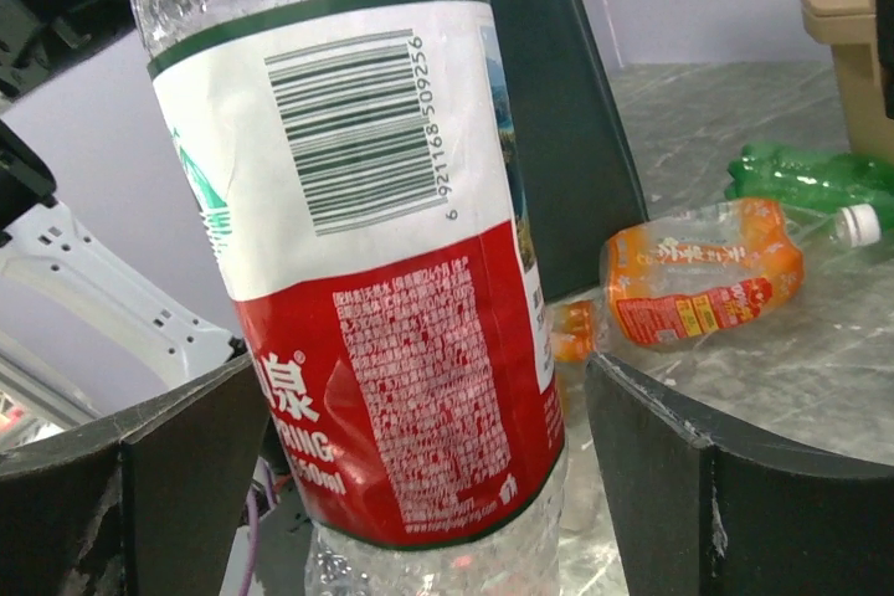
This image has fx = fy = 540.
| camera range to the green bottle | 423 millimetres. |
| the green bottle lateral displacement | Right by 297 millimetres. |
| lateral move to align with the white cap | Right by 298 millimetres. |
